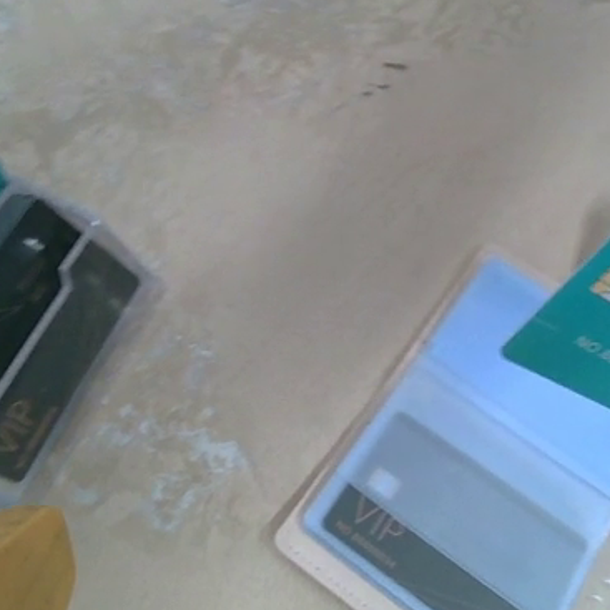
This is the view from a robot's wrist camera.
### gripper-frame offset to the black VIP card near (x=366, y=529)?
Right 0.4 centimetres; down 11.5 centimetres; forward 10.8 centimetres

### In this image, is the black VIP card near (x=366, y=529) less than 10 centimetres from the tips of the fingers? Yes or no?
No

